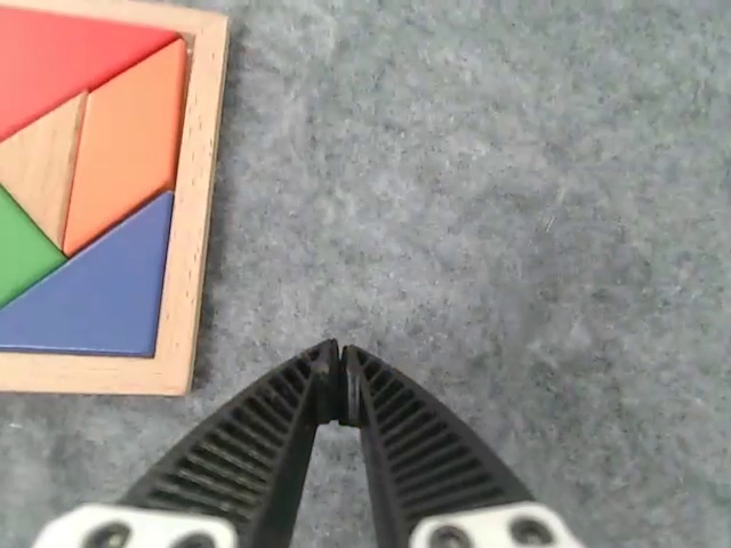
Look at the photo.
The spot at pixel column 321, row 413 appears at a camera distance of 11.3 centimetres.
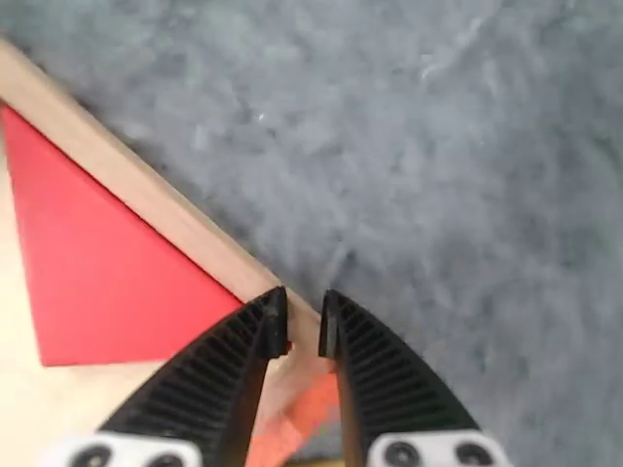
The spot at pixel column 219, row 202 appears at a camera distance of 12.3 centimetres.
